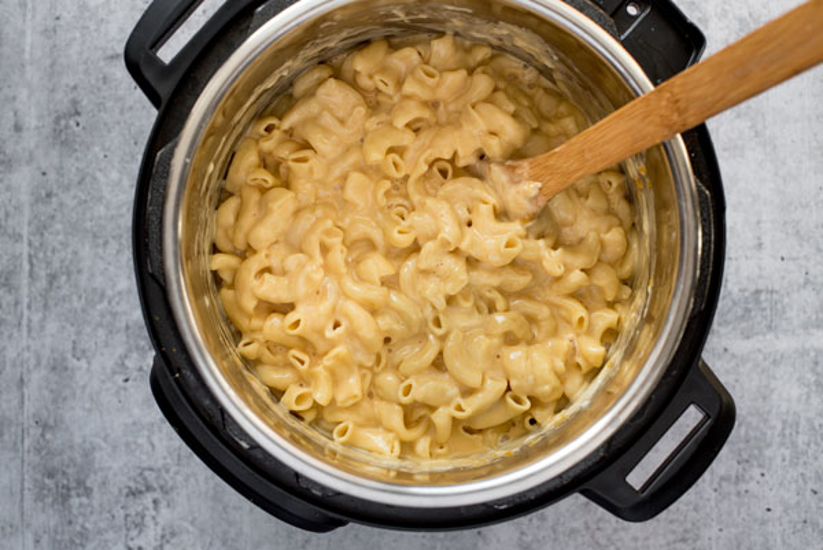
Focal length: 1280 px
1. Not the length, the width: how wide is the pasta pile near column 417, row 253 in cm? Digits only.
21.0
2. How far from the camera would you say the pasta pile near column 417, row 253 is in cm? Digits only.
64.3
